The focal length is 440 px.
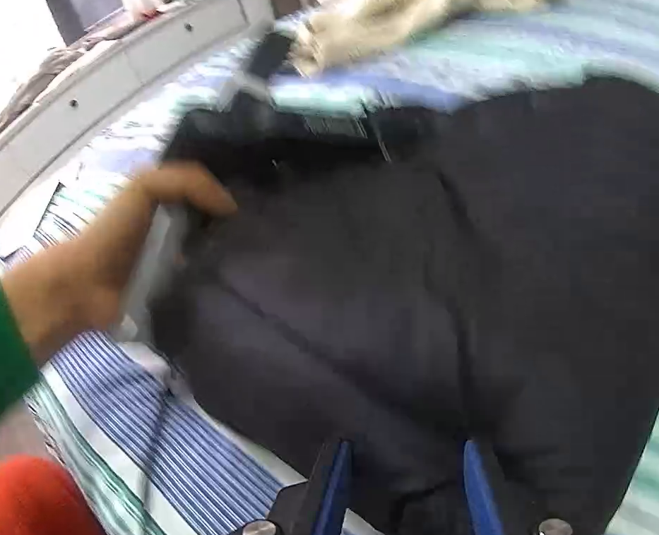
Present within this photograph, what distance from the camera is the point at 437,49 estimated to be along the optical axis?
22.65 inches

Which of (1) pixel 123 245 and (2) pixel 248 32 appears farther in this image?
(2) pixel 248 32

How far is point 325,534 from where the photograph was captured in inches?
2.90

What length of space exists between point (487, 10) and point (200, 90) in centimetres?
51.7

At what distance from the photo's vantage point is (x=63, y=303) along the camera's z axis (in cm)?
19.6

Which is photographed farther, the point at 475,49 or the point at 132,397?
the point at 475,49

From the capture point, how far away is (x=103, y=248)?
0.205 meters

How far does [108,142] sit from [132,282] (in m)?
0.636

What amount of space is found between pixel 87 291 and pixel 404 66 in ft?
1.643

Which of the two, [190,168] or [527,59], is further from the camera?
[527,59]

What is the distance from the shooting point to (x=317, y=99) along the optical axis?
1.691ft

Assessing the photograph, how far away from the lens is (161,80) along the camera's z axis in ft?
5.446

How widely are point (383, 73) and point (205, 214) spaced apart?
15.77 inches

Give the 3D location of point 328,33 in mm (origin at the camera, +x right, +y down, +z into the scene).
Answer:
(-16, -349, 580)

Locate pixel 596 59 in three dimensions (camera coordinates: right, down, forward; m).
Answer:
(0.353, -0.313, 0.476)

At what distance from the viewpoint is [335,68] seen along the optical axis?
0.568 metres

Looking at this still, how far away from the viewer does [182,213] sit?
0.777 ft

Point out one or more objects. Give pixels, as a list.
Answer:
- jacket [448, 267]
